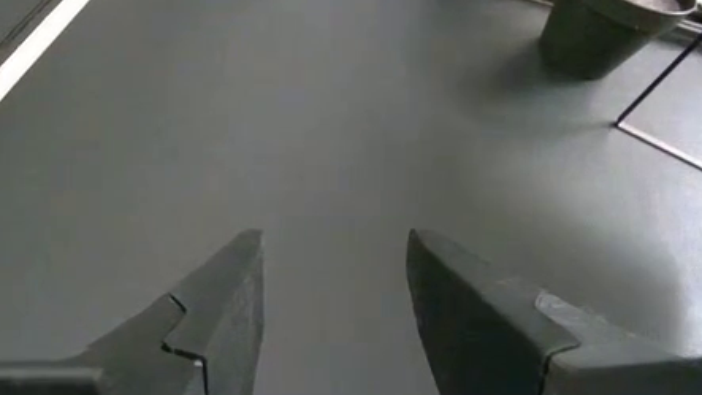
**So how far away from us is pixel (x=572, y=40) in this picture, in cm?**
52.7 centimetres

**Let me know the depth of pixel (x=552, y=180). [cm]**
46.3 centimetres

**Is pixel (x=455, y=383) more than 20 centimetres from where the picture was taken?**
No

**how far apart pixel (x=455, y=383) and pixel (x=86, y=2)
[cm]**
48.0 centimetres

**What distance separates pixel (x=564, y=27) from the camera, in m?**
0.528 metres

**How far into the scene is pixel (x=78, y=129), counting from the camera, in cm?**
36.2 centimetres

